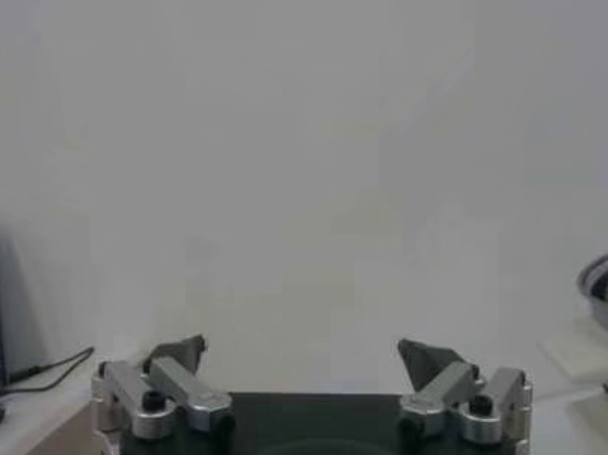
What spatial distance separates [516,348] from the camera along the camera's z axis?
2.164 ft

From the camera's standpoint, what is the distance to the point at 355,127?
667 mm

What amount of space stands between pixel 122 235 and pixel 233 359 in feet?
0.792

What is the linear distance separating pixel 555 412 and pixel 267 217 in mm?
439

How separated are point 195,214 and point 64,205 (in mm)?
207

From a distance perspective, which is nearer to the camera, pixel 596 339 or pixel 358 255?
pixel 596 339

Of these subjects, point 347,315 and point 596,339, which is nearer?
point 596,339

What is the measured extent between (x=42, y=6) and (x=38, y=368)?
54.0cm

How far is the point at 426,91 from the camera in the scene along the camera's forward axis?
652mm

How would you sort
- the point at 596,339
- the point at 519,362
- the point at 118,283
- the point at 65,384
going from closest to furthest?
1. the point at 596,339
2. the point at 65,384
3. the point at 519,362
4. the point at 118,283

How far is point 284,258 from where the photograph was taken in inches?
27.19

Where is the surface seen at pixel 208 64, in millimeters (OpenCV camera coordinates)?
(-134, -229, 688)

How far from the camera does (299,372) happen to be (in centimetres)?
69.7

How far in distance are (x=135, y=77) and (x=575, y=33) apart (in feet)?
1.925

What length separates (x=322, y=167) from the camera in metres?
0.676

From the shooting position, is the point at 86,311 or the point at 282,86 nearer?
the point at 282,86

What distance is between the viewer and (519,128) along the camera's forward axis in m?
0.640

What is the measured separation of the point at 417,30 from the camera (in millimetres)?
650

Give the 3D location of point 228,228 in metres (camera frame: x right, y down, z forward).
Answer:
(-0.107, 0.001, 0.698)

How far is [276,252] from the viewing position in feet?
2.268

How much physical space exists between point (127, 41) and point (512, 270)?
0.618 m

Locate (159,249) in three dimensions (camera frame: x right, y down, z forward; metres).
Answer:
(-0.211, 0.032, 0.713)

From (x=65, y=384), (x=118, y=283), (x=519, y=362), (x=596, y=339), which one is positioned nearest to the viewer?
(x=596, y=339)
